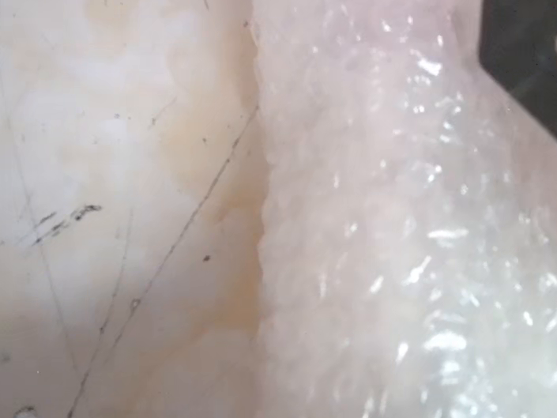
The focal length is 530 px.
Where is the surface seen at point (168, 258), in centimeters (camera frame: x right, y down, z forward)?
(-2.6, 1.2, 15.1)

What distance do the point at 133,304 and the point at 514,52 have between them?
108 mm

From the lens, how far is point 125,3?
0.167m

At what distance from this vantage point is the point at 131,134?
0.158 metres

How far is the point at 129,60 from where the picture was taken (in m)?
0.163

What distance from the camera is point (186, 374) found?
0.473 ft

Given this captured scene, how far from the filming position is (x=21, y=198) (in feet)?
0.496

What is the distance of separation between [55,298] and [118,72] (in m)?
0.058

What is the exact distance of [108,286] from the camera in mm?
148

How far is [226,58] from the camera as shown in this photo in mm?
166

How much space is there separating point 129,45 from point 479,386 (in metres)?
0.129

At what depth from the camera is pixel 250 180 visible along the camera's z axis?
0.158m

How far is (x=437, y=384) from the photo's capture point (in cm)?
8.4

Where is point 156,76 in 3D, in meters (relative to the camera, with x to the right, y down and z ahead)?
(-0.031, -0.035, 0.162)

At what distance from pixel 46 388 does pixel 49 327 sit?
13mm

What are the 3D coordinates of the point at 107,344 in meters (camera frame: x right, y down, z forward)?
(-0.039, 0.031, 0.144)

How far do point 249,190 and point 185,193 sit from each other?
0.054 feet
